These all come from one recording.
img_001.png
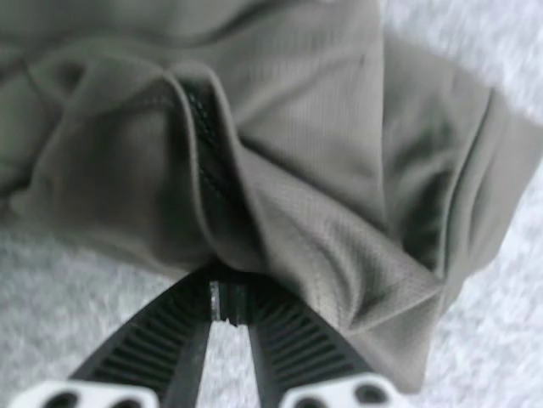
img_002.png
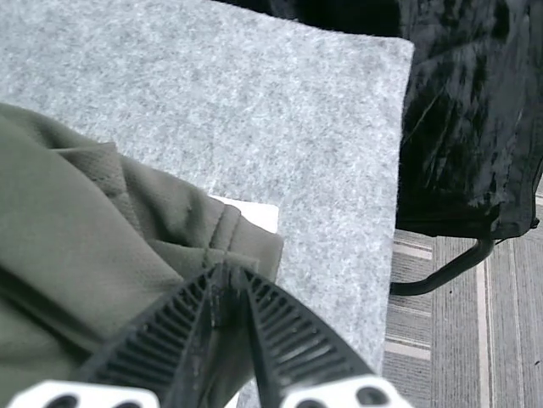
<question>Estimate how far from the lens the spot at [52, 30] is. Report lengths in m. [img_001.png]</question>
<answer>0.134</answer>
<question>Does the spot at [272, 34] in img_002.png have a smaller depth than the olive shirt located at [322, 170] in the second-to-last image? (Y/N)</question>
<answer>N</answer>
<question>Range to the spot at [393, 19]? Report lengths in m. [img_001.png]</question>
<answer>0.146</answer>
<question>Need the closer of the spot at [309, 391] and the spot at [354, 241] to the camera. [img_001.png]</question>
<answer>spot at [309, 391]</answer>
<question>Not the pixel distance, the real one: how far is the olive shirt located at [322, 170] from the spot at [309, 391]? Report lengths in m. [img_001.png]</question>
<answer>0.073</answer>
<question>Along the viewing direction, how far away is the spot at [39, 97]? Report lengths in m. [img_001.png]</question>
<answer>0.134</answer>
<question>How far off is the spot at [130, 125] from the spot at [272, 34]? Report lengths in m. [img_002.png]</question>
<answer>0.097</answer>
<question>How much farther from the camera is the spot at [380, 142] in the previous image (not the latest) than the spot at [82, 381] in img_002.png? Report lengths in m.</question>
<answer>0.055</answer>
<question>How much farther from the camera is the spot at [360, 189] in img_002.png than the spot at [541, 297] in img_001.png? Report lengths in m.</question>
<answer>0.049</answer>
